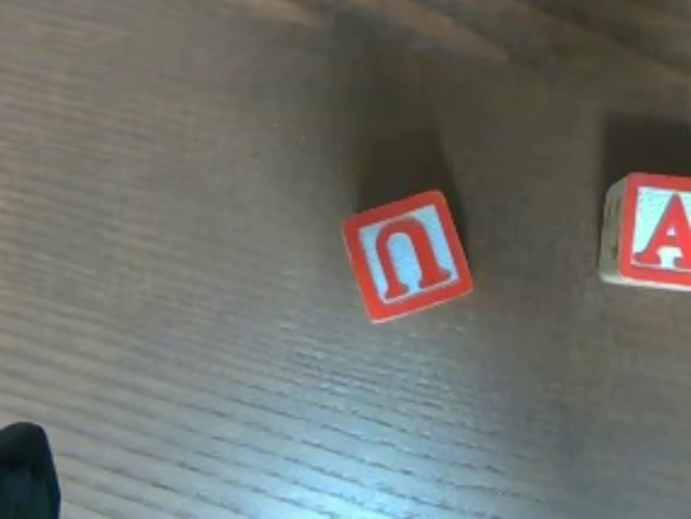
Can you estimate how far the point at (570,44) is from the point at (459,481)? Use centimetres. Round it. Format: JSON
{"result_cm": 14}
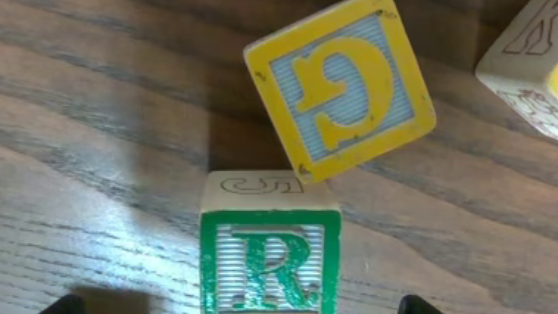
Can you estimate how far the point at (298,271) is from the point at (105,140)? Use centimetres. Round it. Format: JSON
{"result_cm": 6}
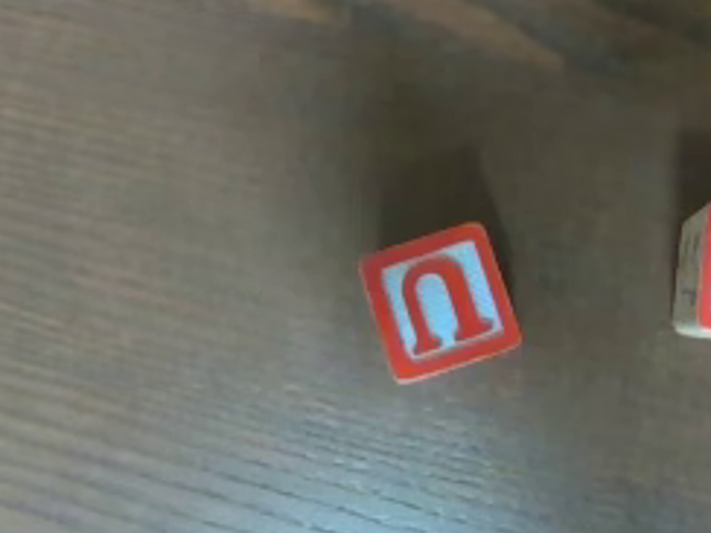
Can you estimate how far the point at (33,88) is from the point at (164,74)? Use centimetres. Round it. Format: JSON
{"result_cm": 4}
